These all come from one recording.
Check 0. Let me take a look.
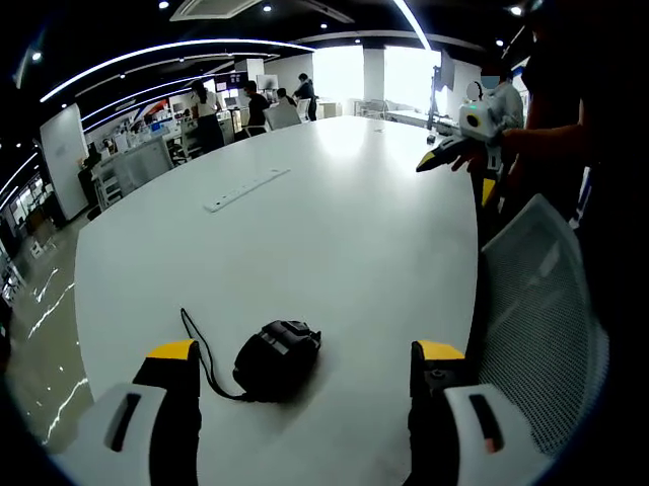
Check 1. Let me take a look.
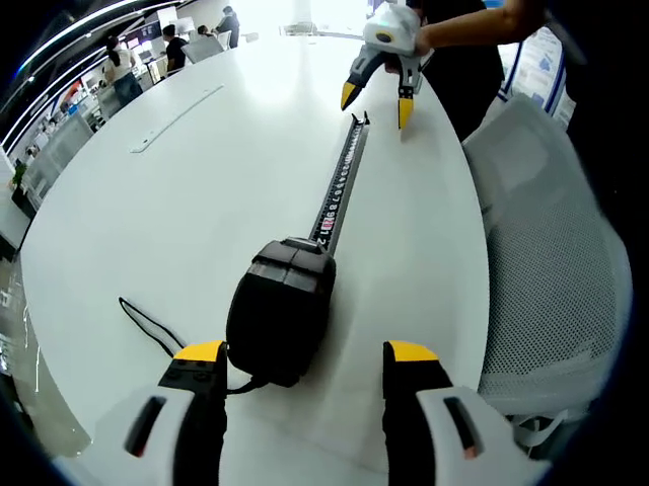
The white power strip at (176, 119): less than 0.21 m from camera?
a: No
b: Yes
a
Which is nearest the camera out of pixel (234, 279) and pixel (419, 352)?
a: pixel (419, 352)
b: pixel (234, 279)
a
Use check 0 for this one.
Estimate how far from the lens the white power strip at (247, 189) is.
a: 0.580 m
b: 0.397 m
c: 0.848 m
a
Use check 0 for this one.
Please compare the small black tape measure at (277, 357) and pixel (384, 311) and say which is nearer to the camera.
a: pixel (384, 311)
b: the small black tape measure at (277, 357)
b
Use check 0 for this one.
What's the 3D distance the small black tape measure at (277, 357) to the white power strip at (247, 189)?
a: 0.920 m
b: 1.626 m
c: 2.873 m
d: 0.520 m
d
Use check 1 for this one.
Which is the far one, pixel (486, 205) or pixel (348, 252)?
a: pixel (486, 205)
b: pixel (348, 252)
a
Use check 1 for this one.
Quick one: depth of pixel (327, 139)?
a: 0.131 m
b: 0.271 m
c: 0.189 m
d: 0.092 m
b
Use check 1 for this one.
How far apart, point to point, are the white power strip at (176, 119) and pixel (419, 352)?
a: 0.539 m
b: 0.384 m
a
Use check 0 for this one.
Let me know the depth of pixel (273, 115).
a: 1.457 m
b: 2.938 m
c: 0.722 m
a
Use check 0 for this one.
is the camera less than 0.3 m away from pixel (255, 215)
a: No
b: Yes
a
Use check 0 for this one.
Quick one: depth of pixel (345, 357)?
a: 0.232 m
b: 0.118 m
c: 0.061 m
a
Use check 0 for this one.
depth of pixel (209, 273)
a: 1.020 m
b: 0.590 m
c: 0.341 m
c
